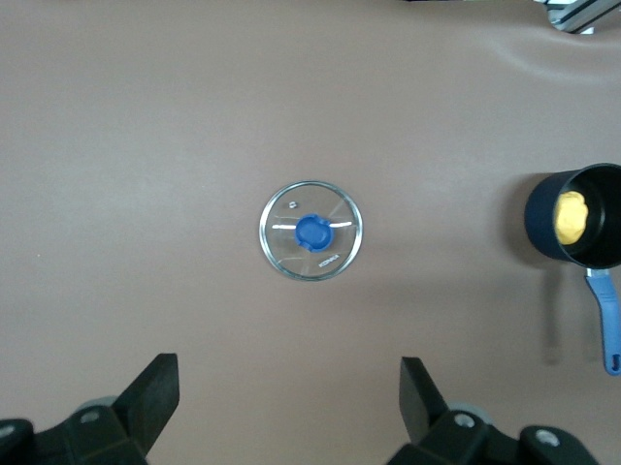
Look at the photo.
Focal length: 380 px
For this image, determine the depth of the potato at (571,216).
64.3 cm.
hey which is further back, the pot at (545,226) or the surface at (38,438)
The pot at (545,226).
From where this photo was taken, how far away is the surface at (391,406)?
67.2 cm.
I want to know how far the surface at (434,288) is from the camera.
66.7 cm.
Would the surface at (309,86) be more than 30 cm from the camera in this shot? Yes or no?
Yes.
